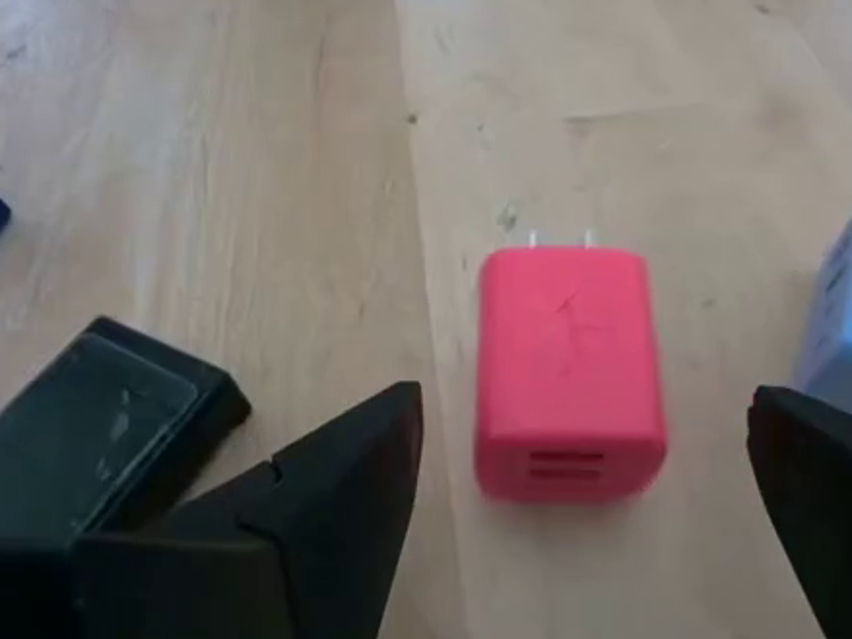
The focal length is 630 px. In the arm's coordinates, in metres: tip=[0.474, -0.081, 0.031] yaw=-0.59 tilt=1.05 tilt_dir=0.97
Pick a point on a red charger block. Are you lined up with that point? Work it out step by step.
Red charger block: pixel (571, 414)
Where the gripper would land, going straight down: (582, 405)
Offset right in the image: about -0.003 m
Offset up in the image: about -0.007 m
Image right, in the arm's axes = (cos(yaw), sin(yaw)) = (cos(-0.59), sin(-0.59)) = (0.831, -0.556)
Image up, in the arm's axes = (-sin(yaw), cos(yaw)) = (0.556, 0.831)
Move = offset right * image right + offset up * image up = -0.003 * (0.831, -0.556) + (-0.007) * (0.556, 0.831) = (-0.006, -0.004) m
New position = tip + move = (0.474, -0.081) + (-0.006, -0.004) = (0.468, -0.085) m
Length of the move = sqrt((-0.006)^2 + (-0.004)^2) = 0.007 m
Lined up (within 0.02 m)? 0.007 < 0.02, so yes
